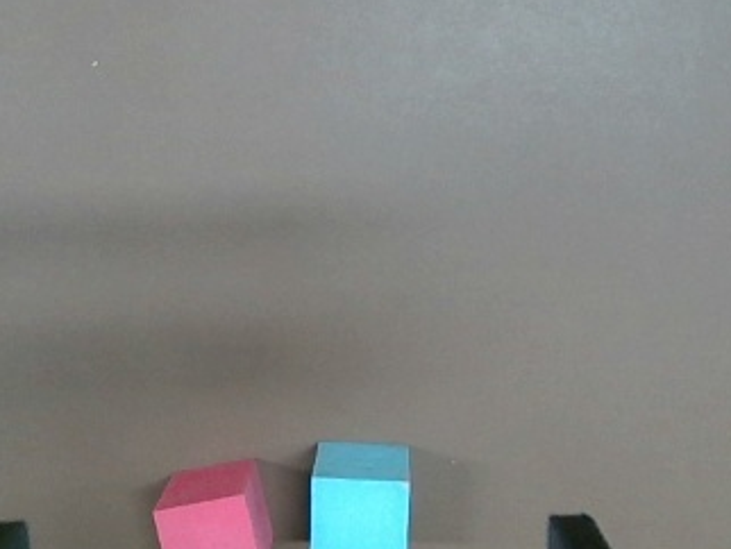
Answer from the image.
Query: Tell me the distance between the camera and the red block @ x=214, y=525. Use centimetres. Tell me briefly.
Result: Its depth is about 56.1 centimeters.
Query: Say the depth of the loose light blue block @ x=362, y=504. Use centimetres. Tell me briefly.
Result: 55.8 centimeters from the camera.
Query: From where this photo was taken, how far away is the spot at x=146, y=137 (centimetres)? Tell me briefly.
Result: Its depth is about 56.7 centimeters.
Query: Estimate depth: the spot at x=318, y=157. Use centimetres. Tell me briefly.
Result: That's 56.8 centimeters.
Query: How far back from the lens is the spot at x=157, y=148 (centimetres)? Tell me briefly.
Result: I'd say 56.8 centimeters.
